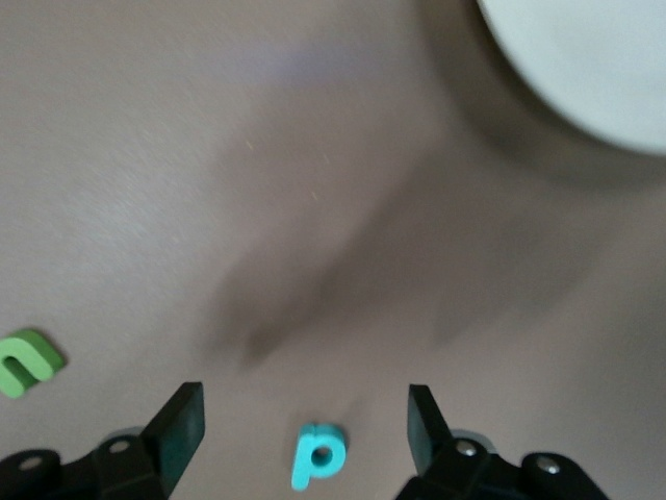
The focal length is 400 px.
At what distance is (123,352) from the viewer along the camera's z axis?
181 millimetres

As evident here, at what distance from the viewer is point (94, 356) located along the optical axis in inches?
7.06

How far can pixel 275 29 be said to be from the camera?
0.159m

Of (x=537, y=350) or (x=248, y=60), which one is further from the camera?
(x=537, y=350)

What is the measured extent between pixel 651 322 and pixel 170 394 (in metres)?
0.246

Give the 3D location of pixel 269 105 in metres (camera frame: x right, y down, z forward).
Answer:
(-0.027, -0.060, 0.165)

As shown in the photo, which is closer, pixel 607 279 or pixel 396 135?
pixel 396 135

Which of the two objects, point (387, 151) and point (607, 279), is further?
point (607, 279)

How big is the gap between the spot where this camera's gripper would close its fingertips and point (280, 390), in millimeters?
34

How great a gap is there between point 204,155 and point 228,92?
0.027 meters

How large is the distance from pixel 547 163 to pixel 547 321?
0.258ft

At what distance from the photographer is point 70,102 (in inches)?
6.17

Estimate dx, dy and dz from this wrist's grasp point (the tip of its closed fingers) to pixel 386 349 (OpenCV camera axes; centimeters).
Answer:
(3.5, -1.2, 3.1)

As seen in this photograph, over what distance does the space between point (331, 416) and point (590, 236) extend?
154 mm

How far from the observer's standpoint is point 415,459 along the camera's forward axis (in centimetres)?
13.6

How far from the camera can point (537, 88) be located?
0.487 ft

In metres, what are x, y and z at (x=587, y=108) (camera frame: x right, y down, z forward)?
(0.100, -0.057, 0.158)

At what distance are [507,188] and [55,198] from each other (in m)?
0.194

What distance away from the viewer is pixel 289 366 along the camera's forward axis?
0.627 ft

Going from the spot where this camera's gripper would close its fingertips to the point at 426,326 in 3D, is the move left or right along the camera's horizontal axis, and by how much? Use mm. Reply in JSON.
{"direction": "right", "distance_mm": 55}

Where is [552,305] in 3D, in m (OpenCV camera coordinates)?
(0.108, 0.027, 0.200)

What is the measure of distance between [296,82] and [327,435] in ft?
0.529

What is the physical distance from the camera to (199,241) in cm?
17.4

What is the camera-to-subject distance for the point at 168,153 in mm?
165

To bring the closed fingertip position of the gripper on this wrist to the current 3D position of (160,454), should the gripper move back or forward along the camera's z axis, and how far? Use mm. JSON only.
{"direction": "back", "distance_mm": 48}
